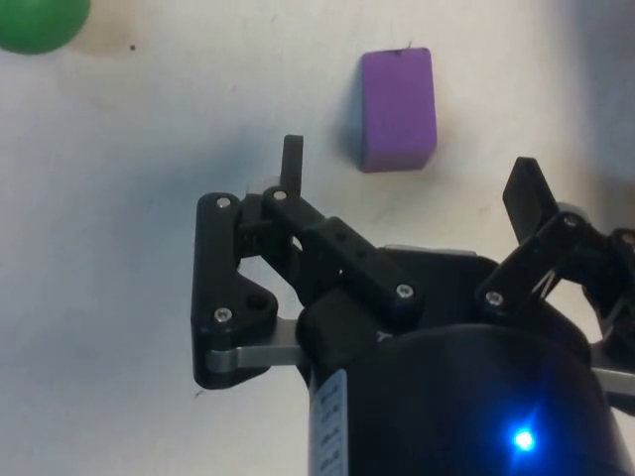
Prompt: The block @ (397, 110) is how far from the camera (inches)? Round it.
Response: 10 in

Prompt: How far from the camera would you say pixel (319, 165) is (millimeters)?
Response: 283 mm

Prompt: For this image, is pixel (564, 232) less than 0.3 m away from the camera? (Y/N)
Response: Y

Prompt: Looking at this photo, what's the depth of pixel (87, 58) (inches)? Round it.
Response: 10 in

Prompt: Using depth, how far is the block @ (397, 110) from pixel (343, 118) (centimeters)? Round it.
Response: 3 cm

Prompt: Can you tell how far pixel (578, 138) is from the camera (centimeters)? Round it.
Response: 28 cm

